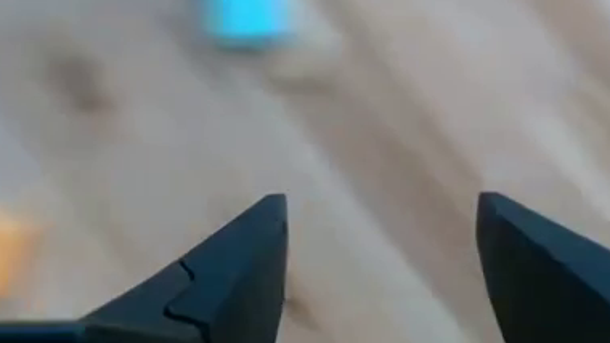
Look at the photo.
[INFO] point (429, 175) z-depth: 24 cm
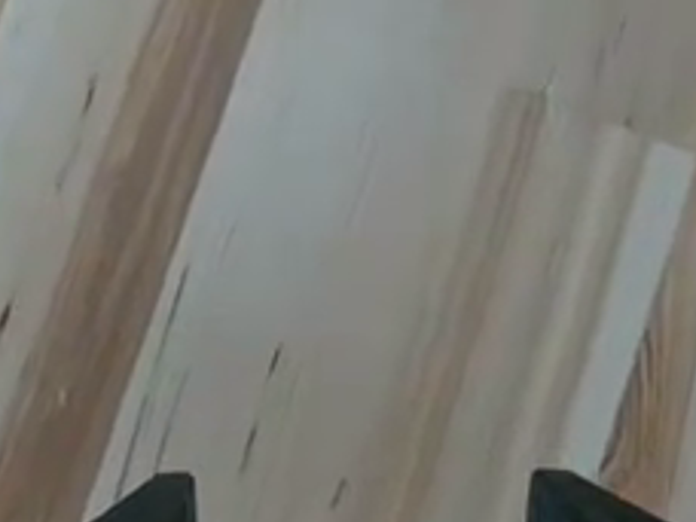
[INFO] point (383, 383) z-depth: 18 cm
